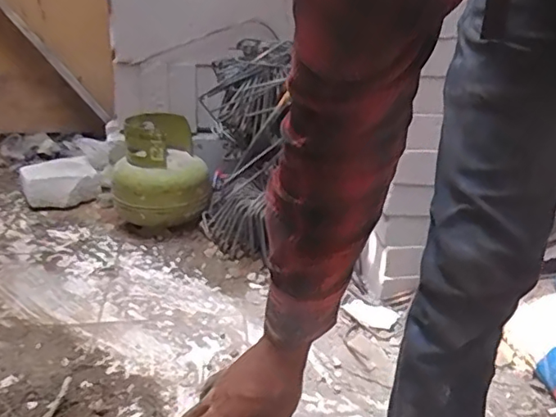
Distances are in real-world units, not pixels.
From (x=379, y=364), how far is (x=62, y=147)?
1.66 metres

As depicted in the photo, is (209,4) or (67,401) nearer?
(67,401)

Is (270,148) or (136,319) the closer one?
(136,319)

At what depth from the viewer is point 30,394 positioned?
3.345ft

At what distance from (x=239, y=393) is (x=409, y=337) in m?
0.22

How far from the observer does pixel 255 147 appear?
4.437 feet

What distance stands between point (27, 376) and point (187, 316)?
328mm

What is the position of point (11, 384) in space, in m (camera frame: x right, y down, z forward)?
(-0.485, 0.321, 1.040)

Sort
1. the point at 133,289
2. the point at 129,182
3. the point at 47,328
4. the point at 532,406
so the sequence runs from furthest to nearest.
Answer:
1. the point at 129,182
2. the point at 133,289
3. the point at 47,328
4. the point at 532,406

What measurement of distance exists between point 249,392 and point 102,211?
1340 millimetres

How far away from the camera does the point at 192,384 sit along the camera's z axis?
1.03 m

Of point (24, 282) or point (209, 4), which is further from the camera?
point (209, 4)

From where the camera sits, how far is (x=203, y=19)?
5.397 feet

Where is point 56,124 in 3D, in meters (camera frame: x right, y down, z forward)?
(-0.943, -0.359, 2.422)

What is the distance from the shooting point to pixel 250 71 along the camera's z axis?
135.7 cm

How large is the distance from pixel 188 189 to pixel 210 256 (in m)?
0.21

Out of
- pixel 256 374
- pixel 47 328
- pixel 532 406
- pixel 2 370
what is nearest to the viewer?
pixel 256 374

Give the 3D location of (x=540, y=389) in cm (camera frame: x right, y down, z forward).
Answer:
(49.5, 34.1, 99.4)

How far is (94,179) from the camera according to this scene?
186.8 cm

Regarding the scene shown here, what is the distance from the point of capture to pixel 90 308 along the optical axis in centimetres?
127.6

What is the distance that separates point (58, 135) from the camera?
2377mm

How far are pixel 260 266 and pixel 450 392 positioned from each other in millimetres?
873

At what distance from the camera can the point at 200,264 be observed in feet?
4.75
